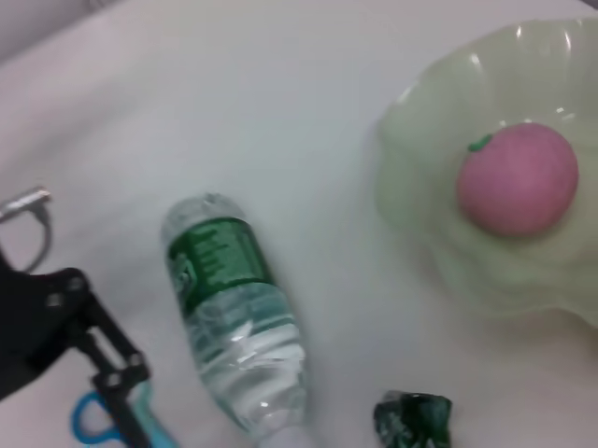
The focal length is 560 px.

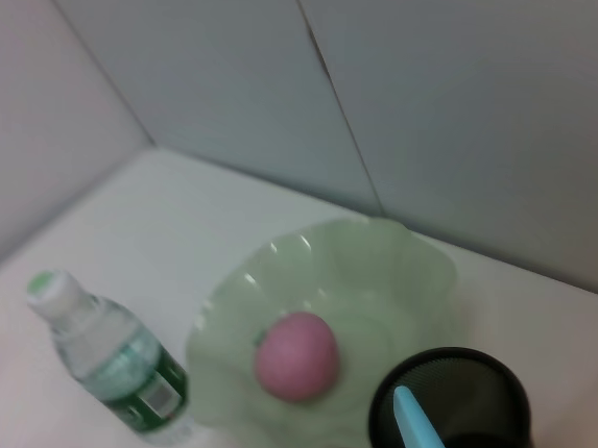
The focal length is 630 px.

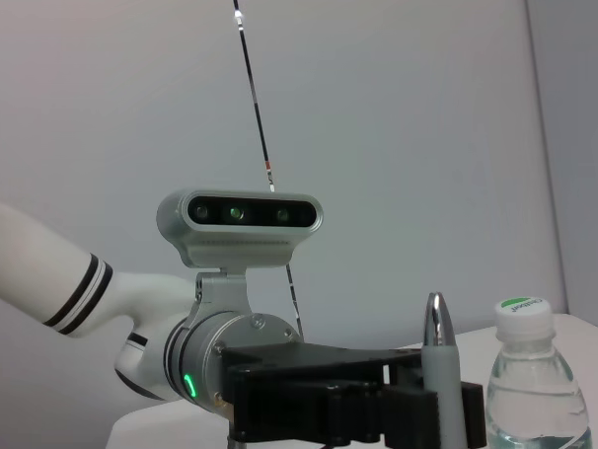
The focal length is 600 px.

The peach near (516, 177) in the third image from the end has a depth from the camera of 30.8 centimeters.
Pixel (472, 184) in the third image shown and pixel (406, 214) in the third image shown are 9.4 centimeters apart.
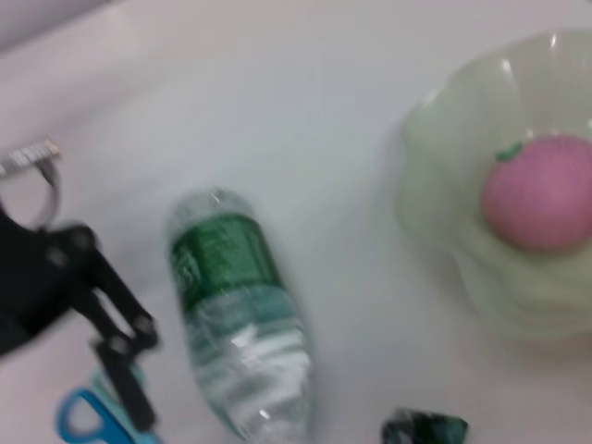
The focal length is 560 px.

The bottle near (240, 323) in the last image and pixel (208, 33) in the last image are 35.5 centimeters apart.
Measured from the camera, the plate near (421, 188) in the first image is 34.9 centimeters away.
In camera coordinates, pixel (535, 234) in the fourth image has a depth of 29.5 centimeters.
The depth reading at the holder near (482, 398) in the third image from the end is 35.3 centimeters.
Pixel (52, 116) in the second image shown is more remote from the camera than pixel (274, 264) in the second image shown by 24.8 centimeters.
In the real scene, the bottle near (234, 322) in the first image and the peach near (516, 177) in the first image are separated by 17.0 centimeters, point to point.
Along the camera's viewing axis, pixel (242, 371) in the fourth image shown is 26.3 centimeters out.
